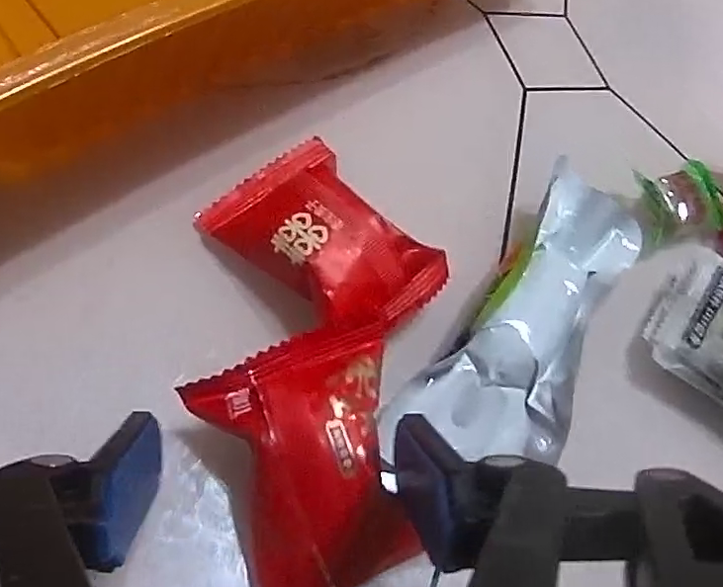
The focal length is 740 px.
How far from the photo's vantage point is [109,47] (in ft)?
0.51

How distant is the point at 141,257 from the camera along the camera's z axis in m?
0.21

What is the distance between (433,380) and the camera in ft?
0.66

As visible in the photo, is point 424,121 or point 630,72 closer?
point 424,121

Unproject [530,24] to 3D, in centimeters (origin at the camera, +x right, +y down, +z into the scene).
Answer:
(7.7, -11.8, 30.7)

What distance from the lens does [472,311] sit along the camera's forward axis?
0.753 feet

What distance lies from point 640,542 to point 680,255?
206 mm

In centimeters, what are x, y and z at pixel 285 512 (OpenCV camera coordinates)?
(-1.7, 5.0, 16.3)

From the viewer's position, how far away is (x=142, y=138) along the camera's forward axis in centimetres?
22.9

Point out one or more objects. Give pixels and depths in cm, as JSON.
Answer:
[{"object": "silver pouch", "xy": [538, 316], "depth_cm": 20.4}]

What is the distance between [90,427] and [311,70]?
15.0 centimetres

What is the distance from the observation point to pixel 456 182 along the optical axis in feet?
0.83

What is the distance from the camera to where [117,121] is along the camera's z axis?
0.727ft

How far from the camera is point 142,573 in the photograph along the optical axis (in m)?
0.17

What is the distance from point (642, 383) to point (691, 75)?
175 millimetres

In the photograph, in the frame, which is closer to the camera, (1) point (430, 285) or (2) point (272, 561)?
(2) point (272, 561)

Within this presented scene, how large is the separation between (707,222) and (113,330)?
21.6 cm

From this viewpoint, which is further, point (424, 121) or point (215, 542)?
point (424, 121)
